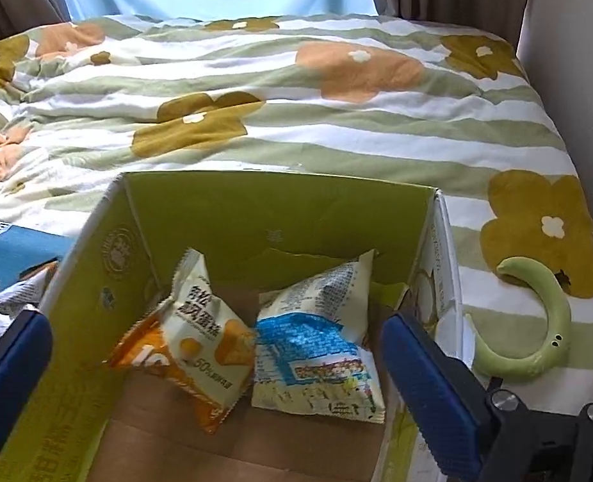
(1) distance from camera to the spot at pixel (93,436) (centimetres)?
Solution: 25.4 cm
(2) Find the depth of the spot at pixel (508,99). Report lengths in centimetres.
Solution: 75.9 cm
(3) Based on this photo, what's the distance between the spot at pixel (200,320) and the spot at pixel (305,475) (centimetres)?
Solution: 13.9 cm
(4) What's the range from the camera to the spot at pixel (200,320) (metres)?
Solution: 0.255 m
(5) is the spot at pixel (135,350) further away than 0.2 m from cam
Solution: yes
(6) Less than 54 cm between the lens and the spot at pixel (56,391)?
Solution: yes
